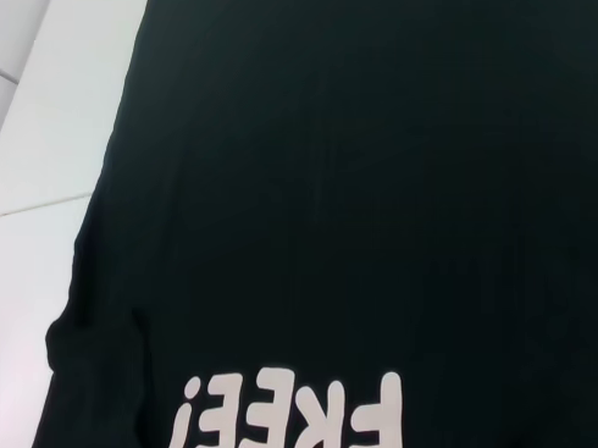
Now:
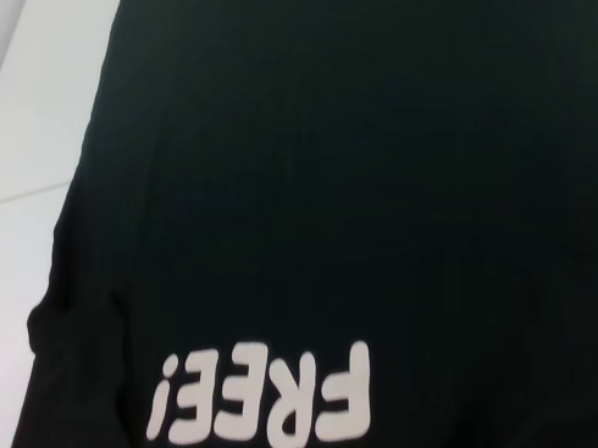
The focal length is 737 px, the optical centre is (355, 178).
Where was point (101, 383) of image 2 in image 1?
[121, 403]
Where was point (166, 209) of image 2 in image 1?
[190, 226]
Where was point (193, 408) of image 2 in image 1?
[215, 433]
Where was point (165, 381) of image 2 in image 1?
[187, 403]
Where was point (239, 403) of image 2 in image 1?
[264, 430]
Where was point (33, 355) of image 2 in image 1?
[51, 372]
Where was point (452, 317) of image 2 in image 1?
[489, 352]
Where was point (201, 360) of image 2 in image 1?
[225, 384]
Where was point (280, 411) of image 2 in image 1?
[306, 441]
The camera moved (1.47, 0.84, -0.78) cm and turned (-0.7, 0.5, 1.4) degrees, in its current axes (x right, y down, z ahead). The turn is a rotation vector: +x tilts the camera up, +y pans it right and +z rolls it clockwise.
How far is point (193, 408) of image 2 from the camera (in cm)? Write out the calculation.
In image 1: (215, 433)
Lens distortion: small
Corrected for the turn = (215, 433) rotated by (0.7, -0.5, -1.4) degrees = (215, 427)
Parallax in x = 215 - 193 = 22 px
Pixels from centre = 215 - 355 = -140 px
Depth = (focal length * move right - pixels from centre * move ahead) / parallax = (737 * 1.47 - (-140) * (-0.78)) / 22 = (1083.39 - 109.2) / 22 = 974.19 / 22 = 44.3 cm
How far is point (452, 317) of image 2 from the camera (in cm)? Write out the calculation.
In image 1: (489, 352)
Lens distortion: small
Corrected for the turn = (489, 352) rotated by (0.7, -0.5, -1.4) degrees = (486, 339)
Parallax in x = 486 - 452 = 34 px
Pixels from centre = 486 - 355 = 131 px
Depth = (focal length * move right - pixels from centre * move ahead) / parallax = (737 * 1.47 - 131 * (-0.78)) / 34 = (1083.39 - (-102.18)) / 34 = 1185.57 / 34 = 34.9 cm
